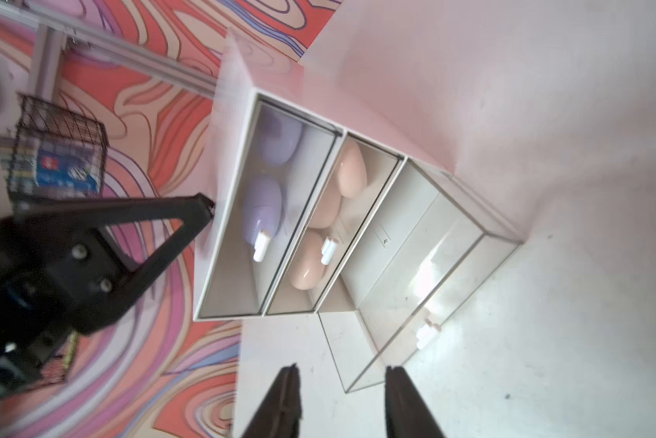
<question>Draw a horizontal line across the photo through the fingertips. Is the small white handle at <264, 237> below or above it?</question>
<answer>above</answer>
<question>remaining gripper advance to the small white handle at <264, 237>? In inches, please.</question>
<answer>2.9in</answer>
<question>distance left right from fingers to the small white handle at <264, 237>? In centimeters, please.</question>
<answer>left: 5.0cm</answer>
